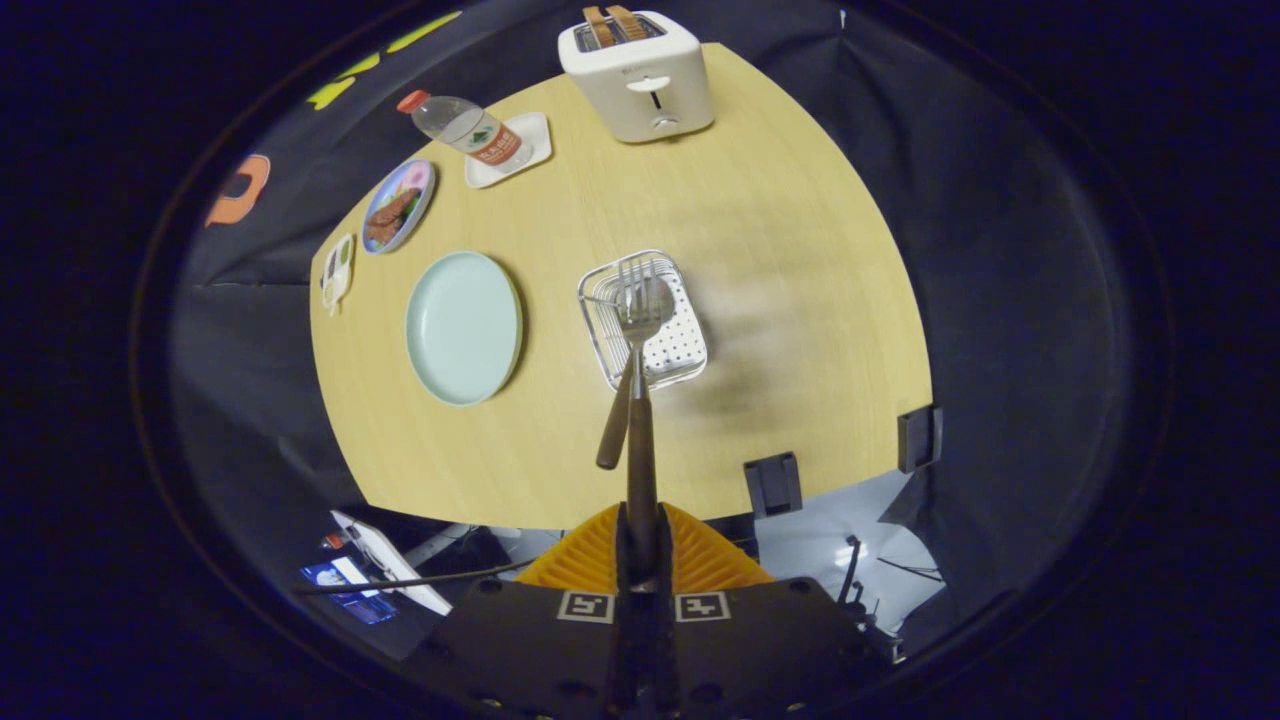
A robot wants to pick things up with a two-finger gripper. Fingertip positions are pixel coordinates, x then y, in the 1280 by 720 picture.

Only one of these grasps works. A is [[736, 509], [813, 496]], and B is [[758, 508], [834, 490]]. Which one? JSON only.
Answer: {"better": "A", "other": "finger_hits_object"}

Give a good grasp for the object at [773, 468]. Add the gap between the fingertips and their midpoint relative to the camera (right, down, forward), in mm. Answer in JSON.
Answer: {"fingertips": [[739, 492], [807, 477]], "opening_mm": 76, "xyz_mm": [131, 146, 300]}

